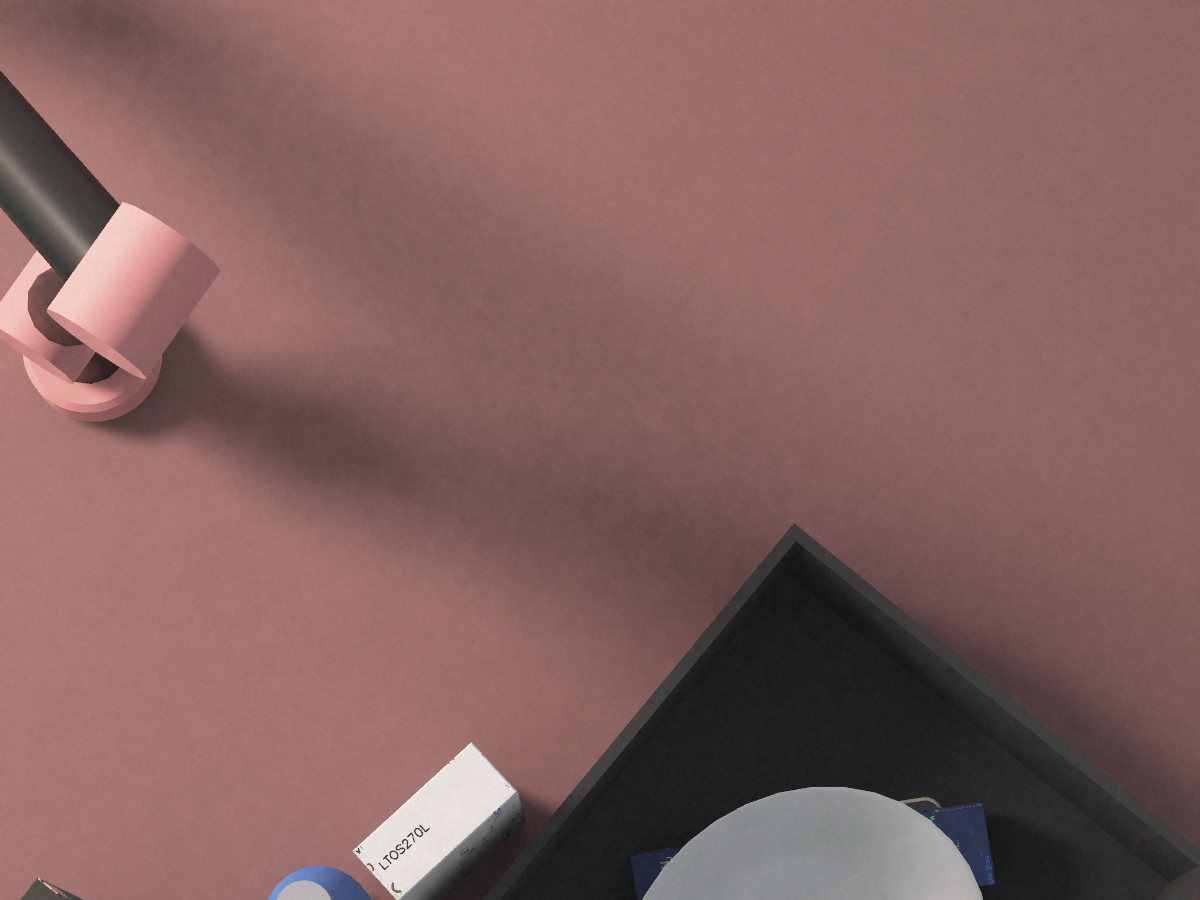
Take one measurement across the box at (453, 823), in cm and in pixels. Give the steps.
Real size ≈ 8.7 cm
Edges: (384, 887), (503, 777)
Size in the image = √((503 − 384)² + (887 − 777)²) = 162 px
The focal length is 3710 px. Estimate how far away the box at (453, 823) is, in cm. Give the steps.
Distance from the camera = focal length × real size ÷ size in the image = 3710 × 8.7 ÷ 162 = 199.2 cm
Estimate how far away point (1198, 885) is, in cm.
204.2
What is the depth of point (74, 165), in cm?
188.6
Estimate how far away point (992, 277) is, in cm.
223.2
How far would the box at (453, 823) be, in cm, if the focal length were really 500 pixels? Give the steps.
Distance from the camera = focal length × real size ÷ size in the image = 500 × 8.7 ÷ 162 = 26.9 cm
